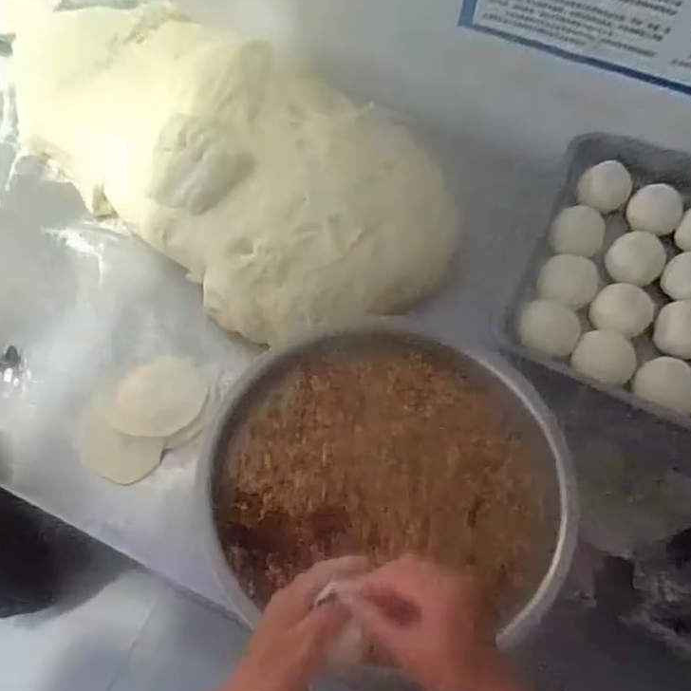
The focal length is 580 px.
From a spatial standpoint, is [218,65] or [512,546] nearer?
[512,546]

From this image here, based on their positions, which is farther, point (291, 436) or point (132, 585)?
point (132, 585)

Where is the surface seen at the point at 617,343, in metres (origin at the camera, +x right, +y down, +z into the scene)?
(0.328, 0.006, 0.761)

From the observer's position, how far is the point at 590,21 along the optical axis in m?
0.815

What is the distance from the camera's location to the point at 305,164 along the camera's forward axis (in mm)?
797

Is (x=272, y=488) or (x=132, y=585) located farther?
(x=132, y=585)

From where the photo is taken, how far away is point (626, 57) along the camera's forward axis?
83.7 cm

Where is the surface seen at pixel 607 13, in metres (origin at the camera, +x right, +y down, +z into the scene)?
(0.304, -0.380, 0.803)

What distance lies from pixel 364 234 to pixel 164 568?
48.2 centimetres

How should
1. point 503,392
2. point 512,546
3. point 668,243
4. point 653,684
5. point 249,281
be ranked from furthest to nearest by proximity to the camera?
point 653,684, point 668,243, point 249,281, point 503,392, point 512,546

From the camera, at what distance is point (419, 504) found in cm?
63.4

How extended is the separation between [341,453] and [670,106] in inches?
24.63

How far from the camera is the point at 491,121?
904 millimetres

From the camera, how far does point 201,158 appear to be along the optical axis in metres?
0.795

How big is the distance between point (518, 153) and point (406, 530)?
57.3cm

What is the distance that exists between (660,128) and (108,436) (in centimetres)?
82.0

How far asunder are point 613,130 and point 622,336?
294mm

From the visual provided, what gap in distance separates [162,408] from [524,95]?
64.3 centimetres

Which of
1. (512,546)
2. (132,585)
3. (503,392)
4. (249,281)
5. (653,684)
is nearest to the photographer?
(512,546)

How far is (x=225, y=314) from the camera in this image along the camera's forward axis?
78.2cm

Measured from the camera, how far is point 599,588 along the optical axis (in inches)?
40.92

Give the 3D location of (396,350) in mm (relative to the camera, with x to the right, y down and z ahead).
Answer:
(57, 12, 715)

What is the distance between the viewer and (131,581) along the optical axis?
120.9cm
